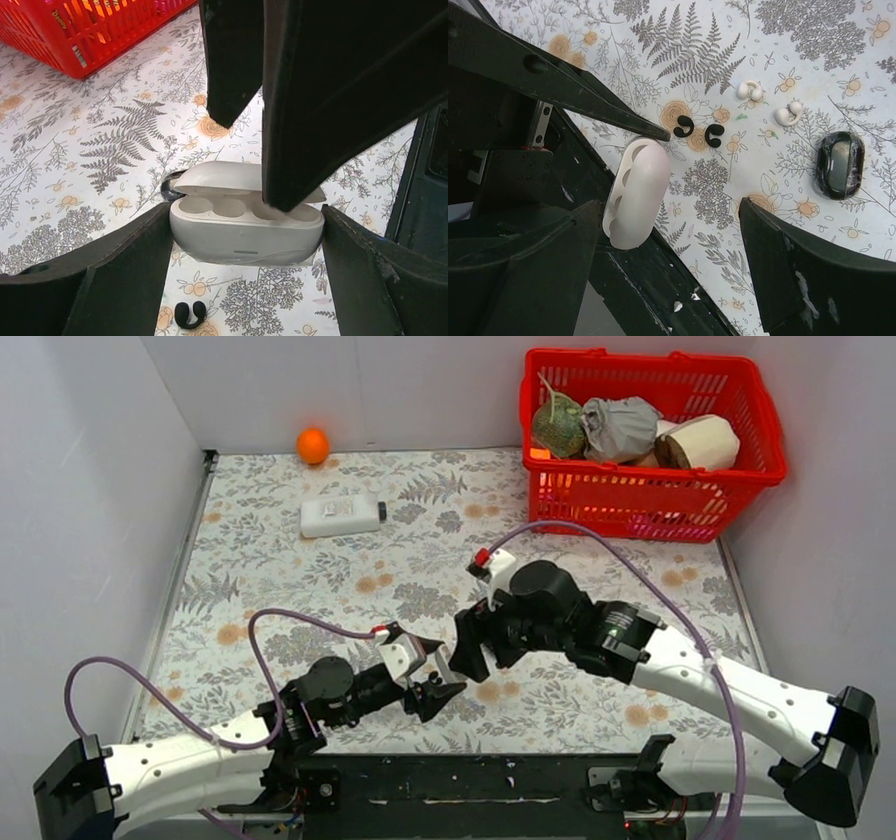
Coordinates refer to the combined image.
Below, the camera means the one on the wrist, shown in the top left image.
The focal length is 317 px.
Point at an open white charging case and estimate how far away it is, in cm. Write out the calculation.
Position in the image: (245, 228)
Opposite edges: (169, 210), (324, 217)
Apparent size = sqrt((324 - 169)^2 + (217 - 210)^2) = 155 px
Actual size ≈ 6.4 cm
Distance from the camera = focal length * actual size / apparent size = 317 * 6.4 / 155 = 13.1 cm
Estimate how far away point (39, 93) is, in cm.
45.7
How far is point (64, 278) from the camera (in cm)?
6.4
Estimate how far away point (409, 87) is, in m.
0.089
